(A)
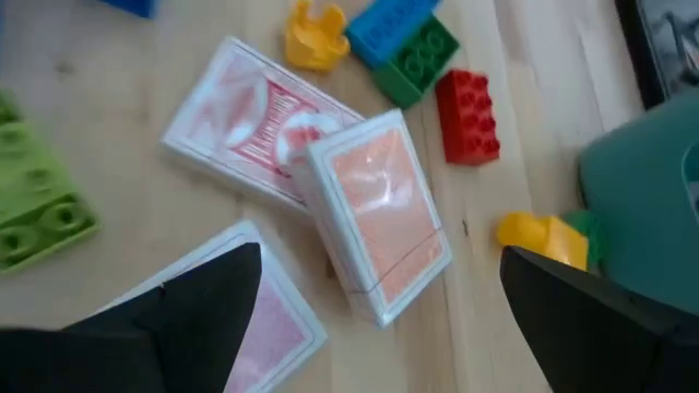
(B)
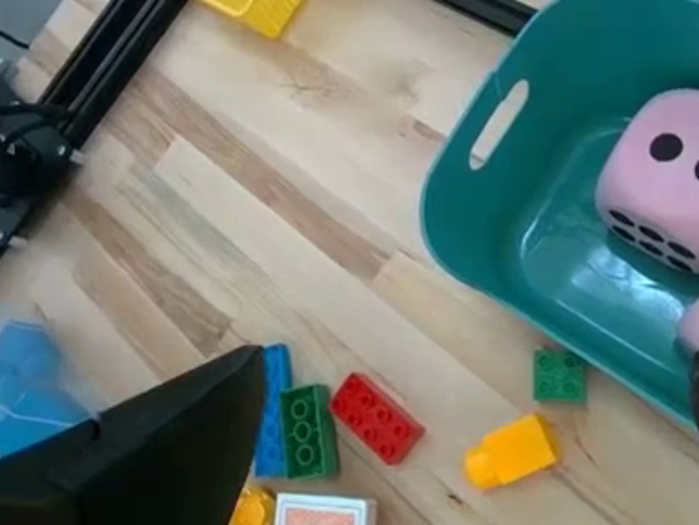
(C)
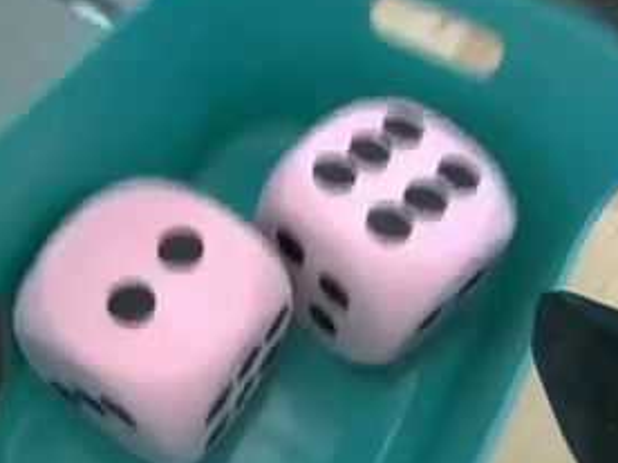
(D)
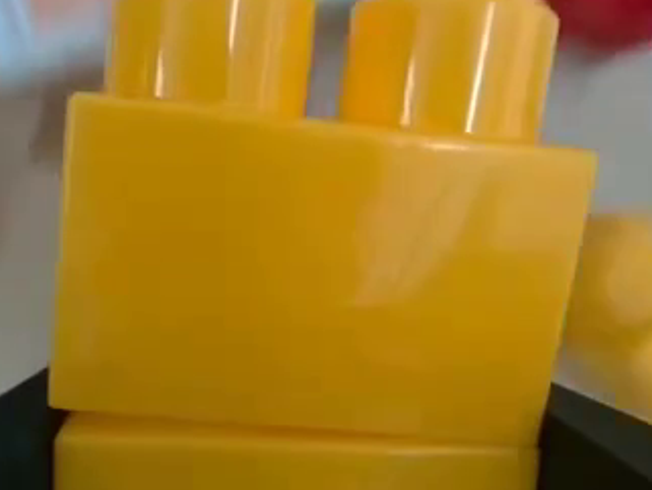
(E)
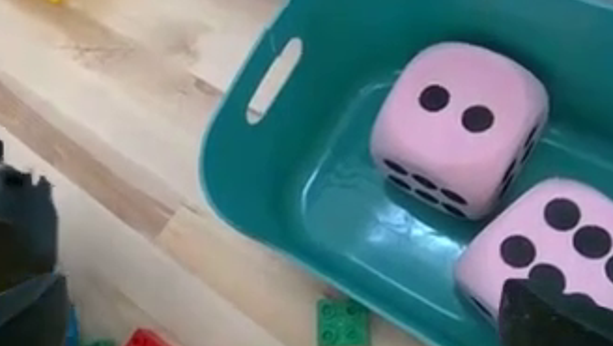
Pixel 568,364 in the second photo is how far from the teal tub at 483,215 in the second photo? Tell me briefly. approx 4.3 inches
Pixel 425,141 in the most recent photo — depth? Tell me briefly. Around 14.1 inches.
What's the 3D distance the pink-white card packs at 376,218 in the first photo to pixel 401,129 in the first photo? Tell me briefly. approx 2.0 inches
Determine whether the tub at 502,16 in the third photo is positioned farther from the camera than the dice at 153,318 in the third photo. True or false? true
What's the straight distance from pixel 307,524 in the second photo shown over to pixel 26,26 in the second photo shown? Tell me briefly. Somewhere around 93.1 inches.
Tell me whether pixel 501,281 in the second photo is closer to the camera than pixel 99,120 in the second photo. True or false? true
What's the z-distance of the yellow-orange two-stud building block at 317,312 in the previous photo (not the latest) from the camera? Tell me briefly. Maybe 3.0 inches.
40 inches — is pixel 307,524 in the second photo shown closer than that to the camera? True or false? true
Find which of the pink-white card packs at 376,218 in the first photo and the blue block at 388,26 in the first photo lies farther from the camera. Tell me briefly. The blue block.
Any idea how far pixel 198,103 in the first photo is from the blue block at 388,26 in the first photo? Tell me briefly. Around 5.5 inches.
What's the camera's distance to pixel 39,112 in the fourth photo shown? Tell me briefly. Somewhere near 5.6 inches.
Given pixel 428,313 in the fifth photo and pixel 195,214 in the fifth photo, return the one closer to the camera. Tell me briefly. Pixel 428,313 in the fifth photo is closer.
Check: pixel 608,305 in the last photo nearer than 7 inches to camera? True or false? false
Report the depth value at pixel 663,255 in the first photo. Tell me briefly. Looks like 9.6 inches.
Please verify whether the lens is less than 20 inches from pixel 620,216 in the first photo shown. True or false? true
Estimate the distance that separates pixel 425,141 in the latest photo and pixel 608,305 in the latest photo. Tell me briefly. Roughly 4.9 inches in a straight line.
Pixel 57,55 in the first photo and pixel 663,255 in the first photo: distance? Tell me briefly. I get 14.7 inches.
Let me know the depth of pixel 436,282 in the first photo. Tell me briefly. I'd estimate 8.5 inches.
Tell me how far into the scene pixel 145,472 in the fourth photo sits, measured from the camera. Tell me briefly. Maybe 2.9 inches.
